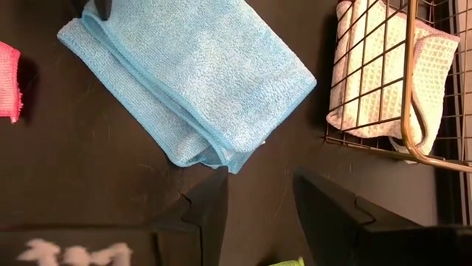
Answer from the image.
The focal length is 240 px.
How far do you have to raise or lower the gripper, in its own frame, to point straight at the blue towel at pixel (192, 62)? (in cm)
4.0 cm up
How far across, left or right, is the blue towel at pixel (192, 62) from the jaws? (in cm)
5.2 cm left
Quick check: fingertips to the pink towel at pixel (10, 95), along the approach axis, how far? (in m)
0.086 m
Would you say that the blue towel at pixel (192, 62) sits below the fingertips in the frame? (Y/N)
N
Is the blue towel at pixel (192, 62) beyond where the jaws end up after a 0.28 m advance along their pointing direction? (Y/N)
N
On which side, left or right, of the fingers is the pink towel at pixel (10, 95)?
left
